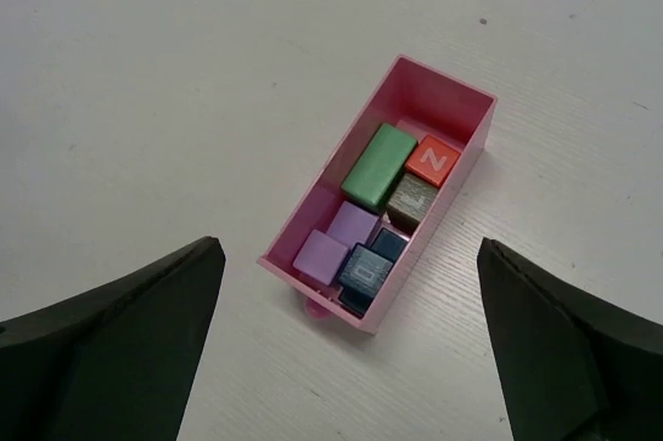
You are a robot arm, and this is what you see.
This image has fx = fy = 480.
Question: What lateral offset separates the dark blue block seen at (x=365, y=270) from the gripper's fingertips? In inches, please. Digits only. Positive means left.
Answer: -0.1

Question: Which way should I jog the tool to line it up with the pink box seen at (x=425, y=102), left or right?
Answer: right

Question: Guess how far the pink box is from the lens. In inches, please. Digits only.
Answer: 13.8

Question: Measured only along the gripper's pointing direction, how far away from the fingertips is the green block seen at (x=367, y=184)? In inches, please. Digits only.
Answer: 5.4

Question: What's the fingertip-to-target distance if the target is the purple block seen at (x=352, y=227)? In inches, please. Digits only.
Answer: 7.2

